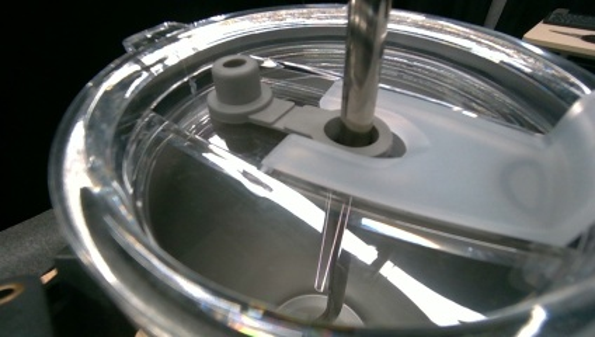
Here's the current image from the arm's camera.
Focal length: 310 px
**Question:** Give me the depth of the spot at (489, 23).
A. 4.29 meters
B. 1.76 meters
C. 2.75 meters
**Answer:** B

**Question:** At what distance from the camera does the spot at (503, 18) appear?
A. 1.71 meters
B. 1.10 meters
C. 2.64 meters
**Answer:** A

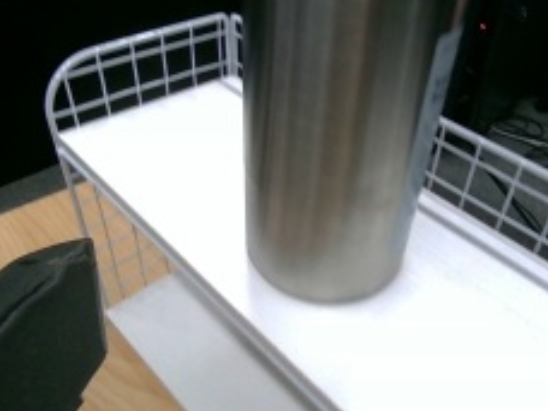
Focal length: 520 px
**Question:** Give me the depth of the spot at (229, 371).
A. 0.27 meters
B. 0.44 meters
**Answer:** B

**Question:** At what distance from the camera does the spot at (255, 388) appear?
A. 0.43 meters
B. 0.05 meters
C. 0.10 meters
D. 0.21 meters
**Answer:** A

